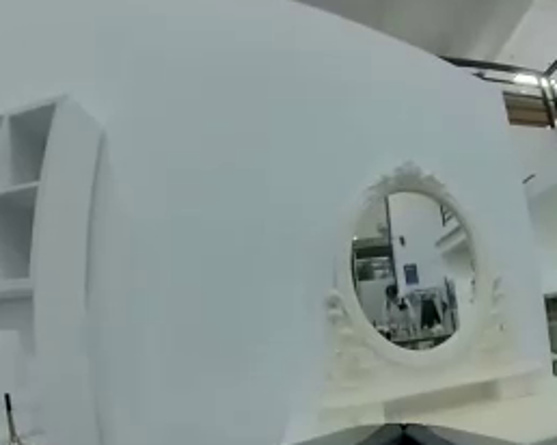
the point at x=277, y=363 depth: 1.02 metres
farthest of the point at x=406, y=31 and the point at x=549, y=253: the point at x=406, y=31
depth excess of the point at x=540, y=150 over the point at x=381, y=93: 1.47 metres
